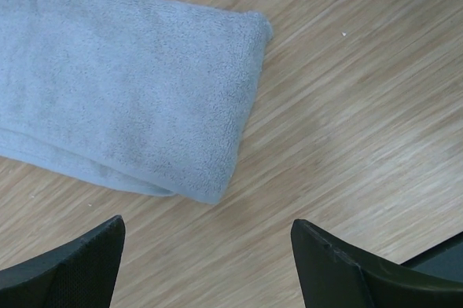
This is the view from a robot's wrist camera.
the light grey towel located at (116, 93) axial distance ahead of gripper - 10.5cm
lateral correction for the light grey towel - 6.5cm left
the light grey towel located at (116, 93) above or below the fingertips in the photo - above
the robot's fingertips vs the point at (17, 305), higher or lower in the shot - higher
